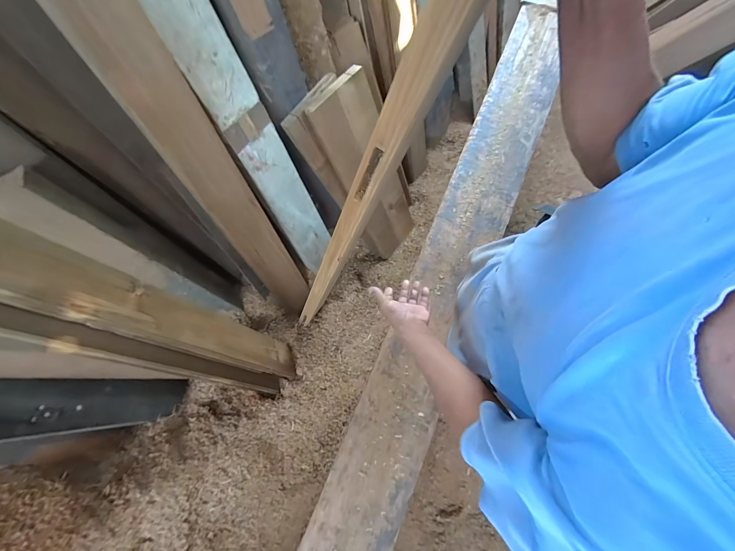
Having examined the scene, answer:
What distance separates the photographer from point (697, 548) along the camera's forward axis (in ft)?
0.46

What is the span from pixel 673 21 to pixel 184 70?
1.89 metres

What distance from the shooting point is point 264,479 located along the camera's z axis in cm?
90.4

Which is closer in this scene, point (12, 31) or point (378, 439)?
point (12, 31)

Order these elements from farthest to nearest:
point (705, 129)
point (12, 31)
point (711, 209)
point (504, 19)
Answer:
point (504, 19), point (12, 31), point (705, 129), point (711, 209)

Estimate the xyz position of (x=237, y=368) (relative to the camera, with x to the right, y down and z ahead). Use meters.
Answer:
(-0.347, 0.247, 0.847)

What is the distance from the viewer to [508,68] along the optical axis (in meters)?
0.94

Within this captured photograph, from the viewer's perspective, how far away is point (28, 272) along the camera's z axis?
1.536ft

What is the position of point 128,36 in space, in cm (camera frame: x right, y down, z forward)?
(-37.1, -37.1, 49.2)

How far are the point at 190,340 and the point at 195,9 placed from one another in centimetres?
63.4

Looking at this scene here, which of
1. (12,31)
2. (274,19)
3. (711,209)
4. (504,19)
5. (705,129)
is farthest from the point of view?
(504,19)

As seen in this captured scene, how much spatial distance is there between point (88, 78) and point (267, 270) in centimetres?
56.3

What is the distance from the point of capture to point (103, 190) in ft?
2.37

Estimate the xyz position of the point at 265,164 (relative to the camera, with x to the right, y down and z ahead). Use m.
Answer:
(-0.255, -0.279, 0.798)

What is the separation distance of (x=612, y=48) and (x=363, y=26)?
80.6cm

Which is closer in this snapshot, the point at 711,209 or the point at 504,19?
the point at 711,209

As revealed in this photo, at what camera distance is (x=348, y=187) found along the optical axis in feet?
3.16

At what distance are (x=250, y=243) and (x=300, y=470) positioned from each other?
668mm

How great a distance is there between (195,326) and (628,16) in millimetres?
847

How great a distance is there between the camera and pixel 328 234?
109.0 centimetres

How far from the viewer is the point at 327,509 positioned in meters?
0.66

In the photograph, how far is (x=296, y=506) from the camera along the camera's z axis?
3.036ft

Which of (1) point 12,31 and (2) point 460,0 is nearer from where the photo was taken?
(2) point 460,0
